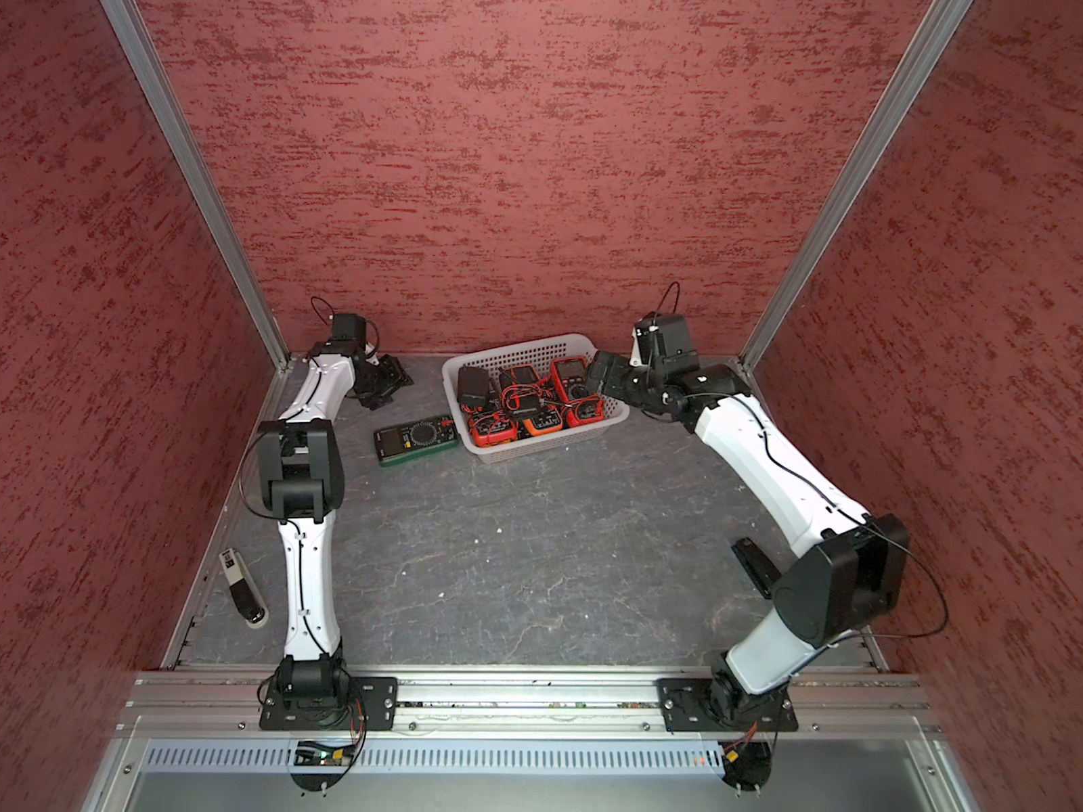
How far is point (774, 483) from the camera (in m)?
0.50
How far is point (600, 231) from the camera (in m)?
1.00
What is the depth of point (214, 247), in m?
0.99
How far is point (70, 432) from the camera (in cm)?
64.7
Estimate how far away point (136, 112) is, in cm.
76.8
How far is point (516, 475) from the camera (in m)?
1.02
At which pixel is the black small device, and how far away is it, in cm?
(472, 385), 106.1 cm
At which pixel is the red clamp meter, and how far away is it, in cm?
(583, 403), 101.5 cm
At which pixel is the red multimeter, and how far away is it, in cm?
(490, 427), 98.1 cm
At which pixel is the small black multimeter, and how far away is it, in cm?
(521, 389), 96.9 cm
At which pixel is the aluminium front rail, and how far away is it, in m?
(428, 700), 0.770 m
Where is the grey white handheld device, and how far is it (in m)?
(253, 609), 0.808 m
